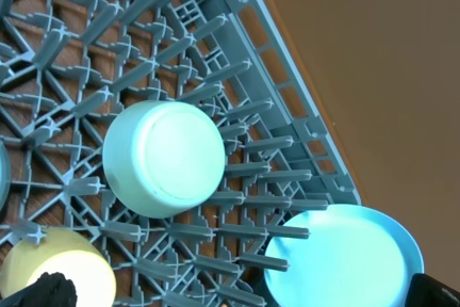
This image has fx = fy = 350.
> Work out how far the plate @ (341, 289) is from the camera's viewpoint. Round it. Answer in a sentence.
Relative to the camera, the plate @ (341, 289) sits at a depth of 16 inches.
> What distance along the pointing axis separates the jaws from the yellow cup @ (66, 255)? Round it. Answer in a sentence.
Along the tool axis, the yellow cup sits beyond the tool tip by 4 inches.
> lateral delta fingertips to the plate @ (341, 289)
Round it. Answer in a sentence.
Taken left-right from the claw, the plate @ (341, 289) is located 5 inches right.
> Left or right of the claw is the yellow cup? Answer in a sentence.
Relative to my fingers, the yellow cup is on my left.
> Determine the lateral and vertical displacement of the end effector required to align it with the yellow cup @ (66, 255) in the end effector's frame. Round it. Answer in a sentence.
To center the yellow cup @ (66, 255) on the tool axis, the gripper moves 5 inches left and 3 inches down.
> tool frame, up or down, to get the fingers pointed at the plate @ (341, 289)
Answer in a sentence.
To aim directly at the plate @ (341, 289), the end effector must shift, in its own frame, down.
